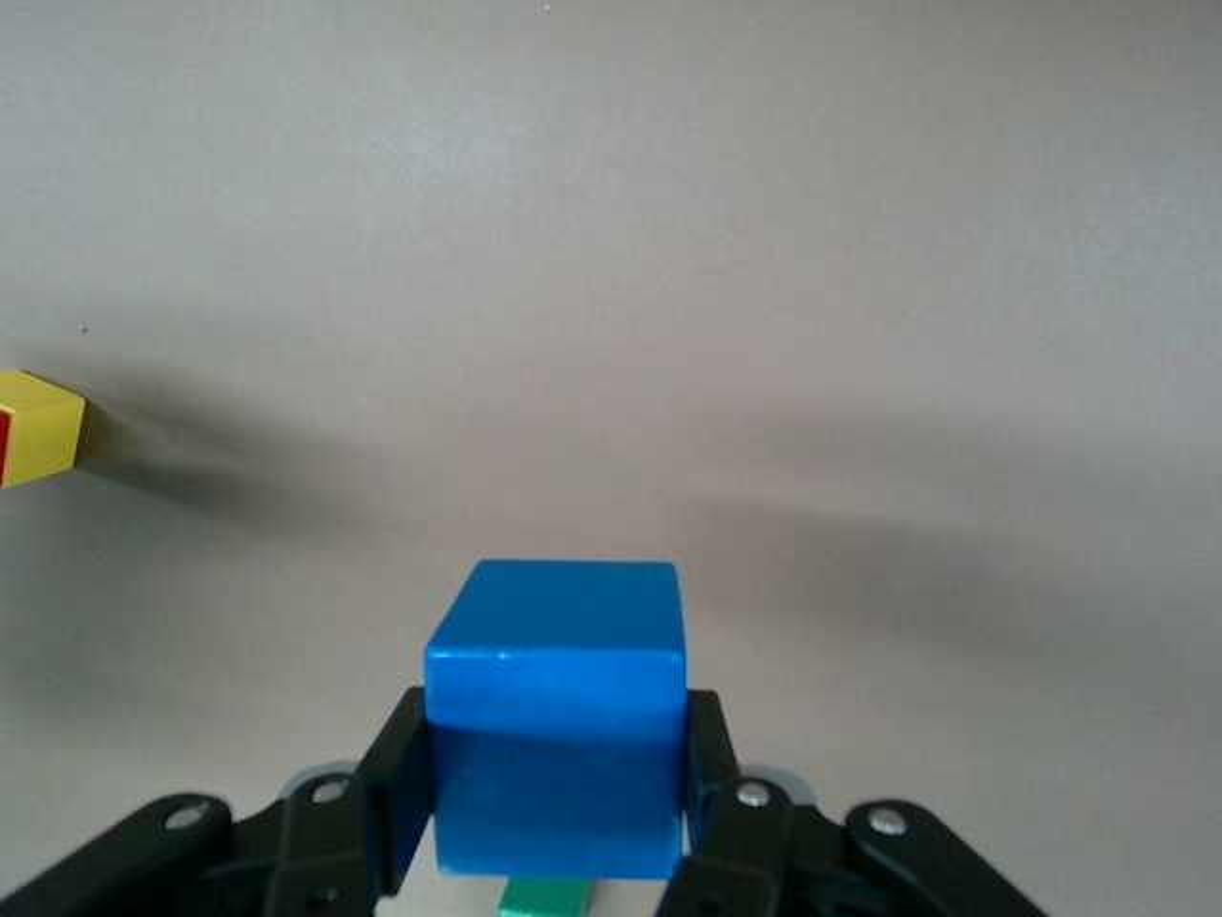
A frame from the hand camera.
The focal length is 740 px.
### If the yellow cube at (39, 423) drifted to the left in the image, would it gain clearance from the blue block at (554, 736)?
yes

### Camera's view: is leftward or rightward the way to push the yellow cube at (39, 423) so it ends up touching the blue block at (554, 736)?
rightward

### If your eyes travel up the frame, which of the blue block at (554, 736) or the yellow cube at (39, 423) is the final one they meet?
the yellow cube

